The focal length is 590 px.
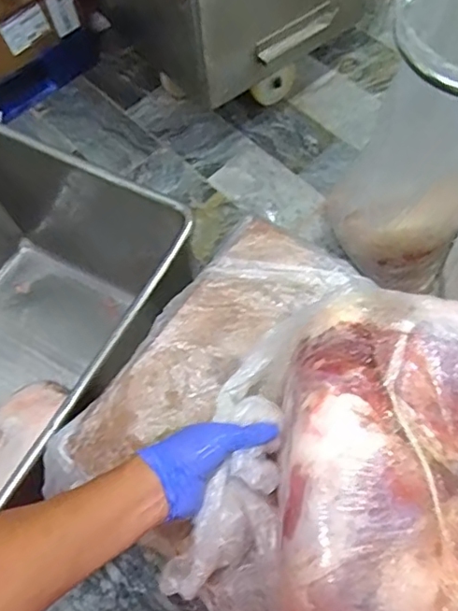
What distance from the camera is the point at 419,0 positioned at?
900 mm

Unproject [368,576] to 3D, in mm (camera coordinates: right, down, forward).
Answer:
(105, 204, 431)

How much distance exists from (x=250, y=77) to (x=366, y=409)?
127.6 cm

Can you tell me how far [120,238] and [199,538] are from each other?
42.27 inches

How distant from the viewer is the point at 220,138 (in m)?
1.764

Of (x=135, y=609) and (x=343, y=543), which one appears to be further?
(x=135, y=609)

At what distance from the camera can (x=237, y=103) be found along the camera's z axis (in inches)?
68.98

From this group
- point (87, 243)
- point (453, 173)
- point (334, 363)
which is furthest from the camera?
point (87, 243)

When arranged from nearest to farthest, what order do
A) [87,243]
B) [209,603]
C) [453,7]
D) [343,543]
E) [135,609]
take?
1. [343,543]
2. [209,603]
3. [453,7]
4. [135,609]
5. [87,243]

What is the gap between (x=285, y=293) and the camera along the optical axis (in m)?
0.743

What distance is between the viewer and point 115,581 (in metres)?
1.319

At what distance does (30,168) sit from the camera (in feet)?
4.372

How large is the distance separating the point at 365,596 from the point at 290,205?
52.57 inches

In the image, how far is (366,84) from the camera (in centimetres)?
179.6

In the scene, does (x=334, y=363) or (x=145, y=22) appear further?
(x=145, y=22)

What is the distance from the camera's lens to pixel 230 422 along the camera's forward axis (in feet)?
1.951

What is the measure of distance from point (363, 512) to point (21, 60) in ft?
5.649

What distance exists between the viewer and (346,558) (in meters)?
0.438

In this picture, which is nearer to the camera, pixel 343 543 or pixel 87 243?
pixel 343 543

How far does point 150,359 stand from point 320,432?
30.8 centimetres

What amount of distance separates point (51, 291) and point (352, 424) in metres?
1.128

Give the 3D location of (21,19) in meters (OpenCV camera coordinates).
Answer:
(-0.558, -0.773, 1.637)

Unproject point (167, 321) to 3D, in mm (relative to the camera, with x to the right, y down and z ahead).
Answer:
(-77, 22, 751)
